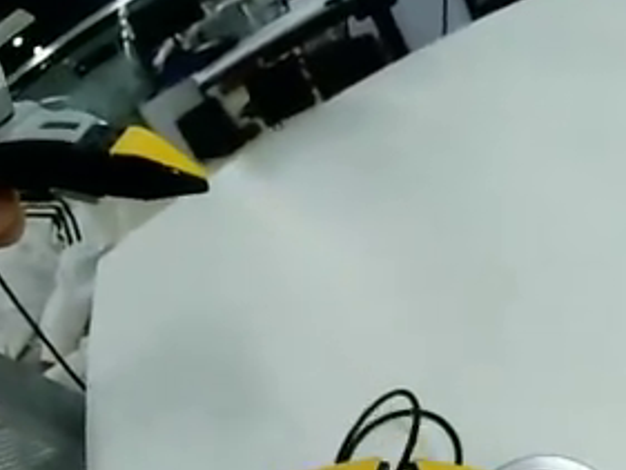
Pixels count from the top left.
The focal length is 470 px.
The range from the camera to pixel column 119, row 464 is 20.6 cm.
Pixel column 549, row 281 is at a depth of 17.1 cm.
The image puts pixel column 217, row 261 at a depth of 33.3 cm.
